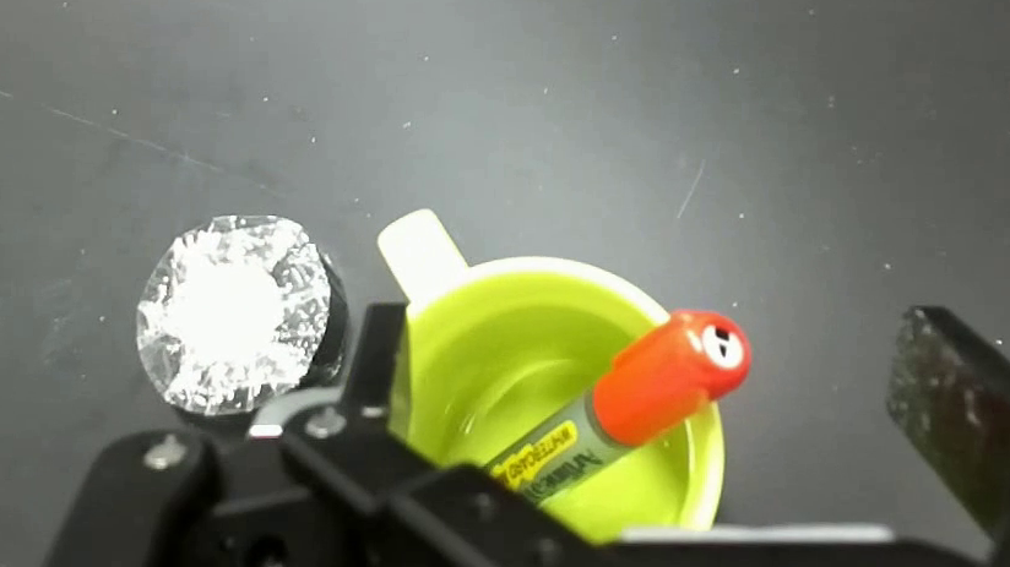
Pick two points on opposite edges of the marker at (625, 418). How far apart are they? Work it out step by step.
True size: about 1.7 cm
Opposite edges: (599, 378), (643, 444)
Size in pixels = sqrt((643 - 599)^2 + (444 - 378)^2) = 79 px
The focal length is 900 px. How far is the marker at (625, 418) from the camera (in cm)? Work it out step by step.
Depth = focal length * true size / size in pixels = 900 * 1.7 / 79 = 19.4 cm
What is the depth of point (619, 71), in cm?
33.9
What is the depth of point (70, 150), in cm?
36.7
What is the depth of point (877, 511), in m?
0.274
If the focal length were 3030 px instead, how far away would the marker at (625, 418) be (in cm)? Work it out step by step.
Depth = focal length * true size / size in pixels = 3030 * 1.7 / 79 = 65.2 cm
